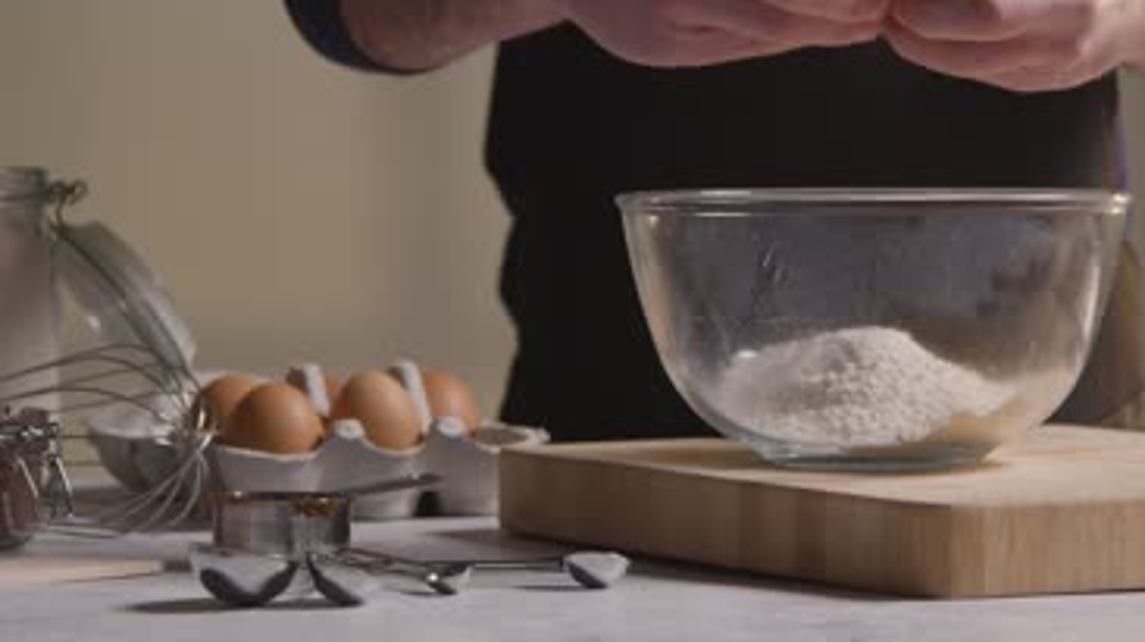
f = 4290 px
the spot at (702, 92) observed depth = 2408 mm
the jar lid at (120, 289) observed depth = 2267 mm
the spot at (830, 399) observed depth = 1900 mm
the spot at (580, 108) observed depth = 2437 mm
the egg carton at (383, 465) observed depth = 2122 mm
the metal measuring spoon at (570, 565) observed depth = 1816 mm
